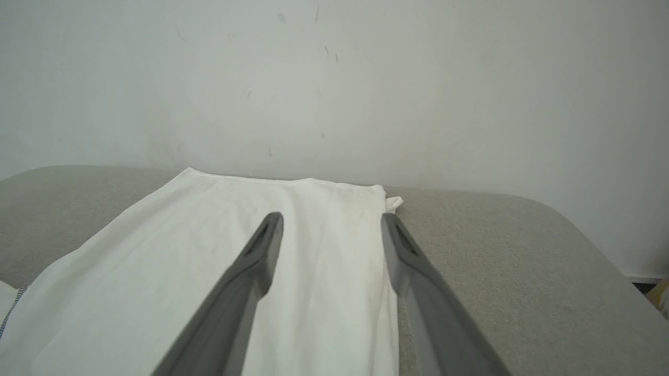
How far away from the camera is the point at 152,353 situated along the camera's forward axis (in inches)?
7.92

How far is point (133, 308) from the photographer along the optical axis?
0.759ft

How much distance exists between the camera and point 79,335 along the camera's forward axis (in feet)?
0.686

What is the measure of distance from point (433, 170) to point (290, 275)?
0.417 metres

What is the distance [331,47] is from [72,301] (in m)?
0.489

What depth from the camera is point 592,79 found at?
426 mm

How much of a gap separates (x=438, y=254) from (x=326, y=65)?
375mm

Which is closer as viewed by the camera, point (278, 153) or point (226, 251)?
point (226, 251)

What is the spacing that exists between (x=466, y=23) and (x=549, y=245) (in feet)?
1.187

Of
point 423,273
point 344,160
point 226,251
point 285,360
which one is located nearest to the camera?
point 423,273

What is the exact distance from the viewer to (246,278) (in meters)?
0.079

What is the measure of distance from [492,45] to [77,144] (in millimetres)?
981

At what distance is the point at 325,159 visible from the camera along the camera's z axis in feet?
1.912

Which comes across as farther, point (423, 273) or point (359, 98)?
point (359, 98)

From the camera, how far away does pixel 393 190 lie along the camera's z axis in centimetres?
44.4

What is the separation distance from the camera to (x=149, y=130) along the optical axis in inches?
23.73

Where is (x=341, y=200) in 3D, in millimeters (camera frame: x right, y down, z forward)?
(13, 22, 396)

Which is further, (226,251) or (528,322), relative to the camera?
(226,251)

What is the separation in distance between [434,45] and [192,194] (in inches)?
18.56

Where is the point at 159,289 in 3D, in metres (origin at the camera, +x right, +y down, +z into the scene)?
(-0.170, 0.102, 0.249)

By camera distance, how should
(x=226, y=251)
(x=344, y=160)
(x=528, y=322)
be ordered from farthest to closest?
(x=344, y=160)
(x=226, y=251)
(x=528, y=322)

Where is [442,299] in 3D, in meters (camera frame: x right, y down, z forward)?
(0.029, 0.030, 0.068)

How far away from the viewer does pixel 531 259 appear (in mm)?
309
